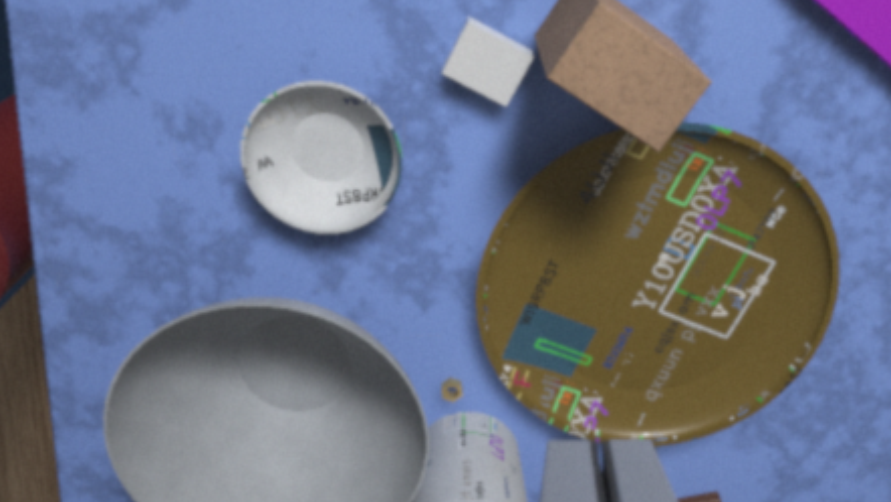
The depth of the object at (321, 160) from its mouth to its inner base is 20 millimeters.
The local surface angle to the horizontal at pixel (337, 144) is 0°.
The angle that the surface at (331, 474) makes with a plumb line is 35°.
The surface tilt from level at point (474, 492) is 88°.
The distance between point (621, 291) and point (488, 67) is 162 millimeters.
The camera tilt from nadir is 25°.
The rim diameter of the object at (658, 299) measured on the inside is 209 millimeters.
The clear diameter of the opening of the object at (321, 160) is 81 millimeters.
